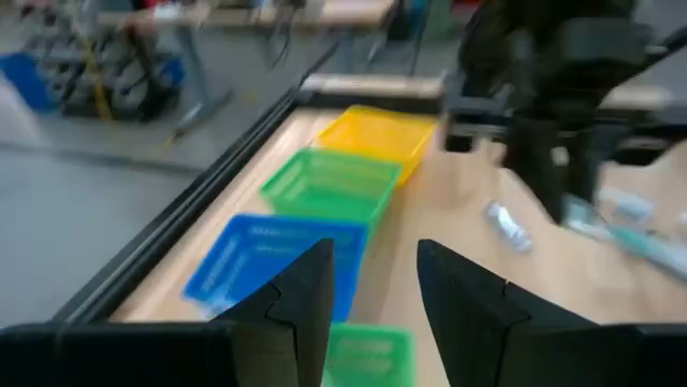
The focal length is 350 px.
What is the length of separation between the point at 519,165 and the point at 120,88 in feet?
9.611

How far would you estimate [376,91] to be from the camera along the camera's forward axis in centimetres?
73.3

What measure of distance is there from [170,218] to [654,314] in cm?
54.2

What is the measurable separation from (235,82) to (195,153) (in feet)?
3.942

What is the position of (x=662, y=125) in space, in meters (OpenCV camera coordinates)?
(0.245, -0.055, 0.266)

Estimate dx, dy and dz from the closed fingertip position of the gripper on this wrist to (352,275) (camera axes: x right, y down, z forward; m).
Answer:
(-0.005, 0.052, 0.203)

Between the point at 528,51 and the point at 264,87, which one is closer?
the point at 528,51

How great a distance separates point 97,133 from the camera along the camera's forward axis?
2588 mm

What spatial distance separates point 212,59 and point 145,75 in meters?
1.264

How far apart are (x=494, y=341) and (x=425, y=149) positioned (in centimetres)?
53.6

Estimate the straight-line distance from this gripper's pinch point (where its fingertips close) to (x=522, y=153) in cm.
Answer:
22.8

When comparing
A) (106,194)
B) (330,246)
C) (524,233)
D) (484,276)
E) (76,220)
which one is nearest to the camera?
(484,276)

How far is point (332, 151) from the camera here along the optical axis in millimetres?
476

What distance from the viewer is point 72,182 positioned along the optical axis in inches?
82.66

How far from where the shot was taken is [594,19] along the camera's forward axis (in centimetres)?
24.5

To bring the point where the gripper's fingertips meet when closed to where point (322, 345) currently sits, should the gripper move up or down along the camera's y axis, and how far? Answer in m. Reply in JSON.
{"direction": "down", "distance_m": 0.017}

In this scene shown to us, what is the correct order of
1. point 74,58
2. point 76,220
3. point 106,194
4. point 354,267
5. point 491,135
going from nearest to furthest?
point 491,135
point 354,267
point 76,220
point 106,194
point 74,58

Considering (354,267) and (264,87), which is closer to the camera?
(354,267)

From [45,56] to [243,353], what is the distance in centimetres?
351.6

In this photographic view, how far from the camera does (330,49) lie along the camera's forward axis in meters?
3.391

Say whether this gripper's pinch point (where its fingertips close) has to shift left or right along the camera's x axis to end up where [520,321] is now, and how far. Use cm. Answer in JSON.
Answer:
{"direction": "right", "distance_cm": 1.9}

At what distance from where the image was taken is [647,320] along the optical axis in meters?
0.323

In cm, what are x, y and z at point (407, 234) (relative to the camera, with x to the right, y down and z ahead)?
(7.5, 4.7, 42.7)

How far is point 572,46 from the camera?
242mm

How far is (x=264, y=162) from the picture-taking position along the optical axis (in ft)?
1.887

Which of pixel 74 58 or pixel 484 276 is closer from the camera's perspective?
pixel 484 276

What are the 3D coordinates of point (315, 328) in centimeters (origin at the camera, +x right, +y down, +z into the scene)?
(-0.7, 2.9, 7.6)
